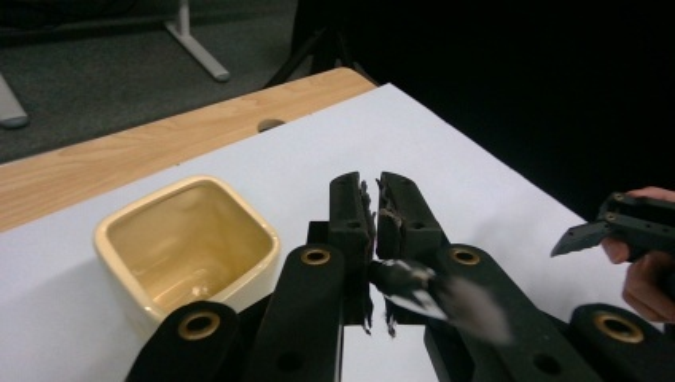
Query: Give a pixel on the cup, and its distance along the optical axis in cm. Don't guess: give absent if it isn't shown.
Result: (191, 245), 27 cm
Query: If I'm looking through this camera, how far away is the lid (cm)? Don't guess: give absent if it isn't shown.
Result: absent
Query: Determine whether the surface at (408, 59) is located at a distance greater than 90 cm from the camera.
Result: yes
